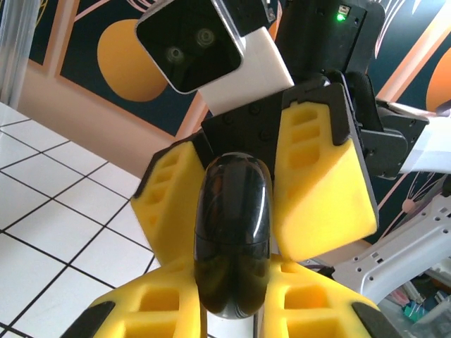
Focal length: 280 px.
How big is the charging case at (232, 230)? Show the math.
Actual size ≈ 4.4 cm
Edge pixels: (230, 318), (234, 153)
Apparent size = √((234 - 230)² + (318 - 153)²) = 165 px
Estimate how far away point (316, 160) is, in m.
0.093
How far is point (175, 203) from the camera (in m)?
0.116
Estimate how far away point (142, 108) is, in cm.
66.3
